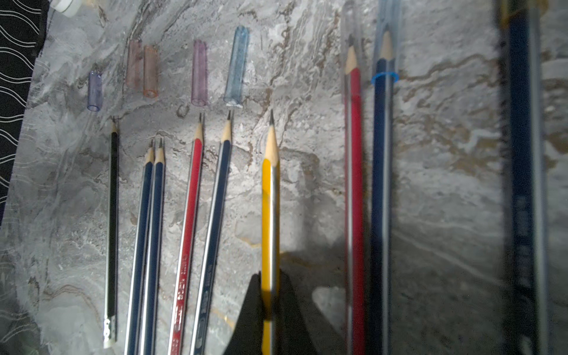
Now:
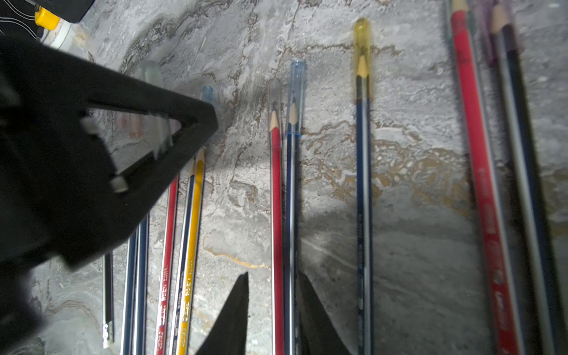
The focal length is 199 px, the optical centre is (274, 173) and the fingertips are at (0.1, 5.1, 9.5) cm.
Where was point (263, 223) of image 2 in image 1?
[327, 207]
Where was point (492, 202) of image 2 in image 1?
out of view
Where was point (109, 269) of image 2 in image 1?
[113, 253]
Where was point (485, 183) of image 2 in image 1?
out of view
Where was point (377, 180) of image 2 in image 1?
[547, 145]
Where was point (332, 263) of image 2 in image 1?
[451, 272]
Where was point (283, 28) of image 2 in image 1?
out of view
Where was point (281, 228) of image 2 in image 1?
[359, 215]
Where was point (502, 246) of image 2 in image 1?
out of view
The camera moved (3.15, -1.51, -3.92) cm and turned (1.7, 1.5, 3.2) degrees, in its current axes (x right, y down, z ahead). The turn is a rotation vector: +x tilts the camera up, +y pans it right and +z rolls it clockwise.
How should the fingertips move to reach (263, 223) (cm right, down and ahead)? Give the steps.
In image 1: (327, 207)
Lens distortion: small
Without the rotation = (327, 207) rotated by (-1.7, -1.5, -3.2) degrees = (324, 210)
Parallax in x = 324 - 263 = 61 px
Pixels from centre = 324 - 274 = 50 px
Depth = (focal length × move right - pixels from centre × move ahead) / parallax = (199 × 3.15 - 50 × (-3.92)) / 61 = (626.85 - (-196)) / 61 = 822.85 / 61 = 13.5 cm
Right of the camera ≈ -0.8 cm
Down from the camera ≈ 3.2 cm
From the fingertips = (right, down, depth) - fingertips = (-0.8, 3.2, 13.5) - (0.1, 5.1, 9.5) = (-0.9, -1.9, 4.0) cm
Would closing now pinch that exact spot? no
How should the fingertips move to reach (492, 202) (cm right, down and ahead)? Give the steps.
In image 1: out of view, so can't triangulate
Depth by eye ≈ 8.0 cm
Right of the camera = (x - centre x) × depth / focal length = (492 - 274) × 8.0 / 199 = 8.8 cm
Down from the camera = (y - centre y) × depth / focal length = (202 - 173) × 8.0 / 199 = 1.2 cm
From the fingertips = (right, down, depth) - fingertips = (8.8, 1.2, 8.0) - (0.1, 5.1, 9.5) = (8.7, -3.9, -1.5) cm
Would closing now pinch that exact spot? no
